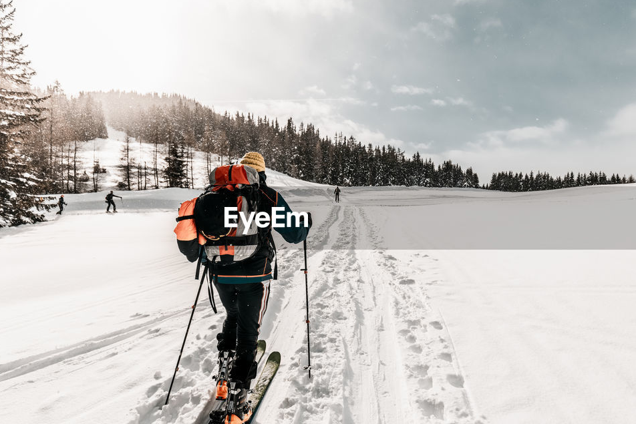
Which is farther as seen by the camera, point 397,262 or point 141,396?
point 397,262

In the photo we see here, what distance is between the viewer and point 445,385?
348cm

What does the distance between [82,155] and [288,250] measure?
93.8 m

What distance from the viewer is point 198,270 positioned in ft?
11.0

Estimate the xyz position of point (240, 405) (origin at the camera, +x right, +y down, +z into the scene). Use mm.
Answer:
(-718, 1830, 2926)

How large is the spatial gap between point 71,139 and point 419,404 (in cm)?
9192

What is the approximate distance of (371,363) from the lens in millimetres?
3946

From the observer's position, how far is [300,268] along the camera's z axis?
25.9ft

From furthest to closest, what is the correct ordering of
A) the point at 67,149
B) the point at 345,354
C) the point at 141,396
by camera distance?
1. the point at 67,149
2. the point at 345,354
3. the point at 141,396

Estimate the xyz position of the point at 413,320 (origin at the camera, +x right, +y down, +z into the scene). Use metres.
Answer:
(1.61, 1.82, 5.05)

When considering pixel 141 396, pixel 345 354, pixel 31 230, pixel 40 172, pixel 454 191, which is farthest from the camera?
pixel 454 191

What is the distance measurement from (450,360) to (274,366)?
2.28 meters

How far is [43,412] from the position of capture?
3176mm

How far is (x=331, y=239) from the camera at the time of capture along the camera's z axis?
12.0 metres

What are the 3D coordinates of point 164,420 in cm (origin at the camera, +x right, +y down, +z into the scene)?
(-151, 207, 311)

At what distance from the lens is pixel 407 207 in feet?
80.6

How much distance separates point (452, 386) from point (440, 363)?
0.44 m

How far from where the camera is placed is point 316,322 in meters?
5.07

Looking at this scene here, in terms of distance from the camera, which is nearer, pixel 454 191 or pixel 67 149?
pixel 454 191

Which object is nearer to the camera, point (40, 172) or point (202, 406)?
point (202, 406)

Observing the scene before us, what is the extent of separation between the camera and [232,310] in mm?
3231

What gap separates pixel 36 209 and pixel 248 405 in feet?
75.6

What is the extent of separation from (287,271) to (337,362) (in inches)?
157
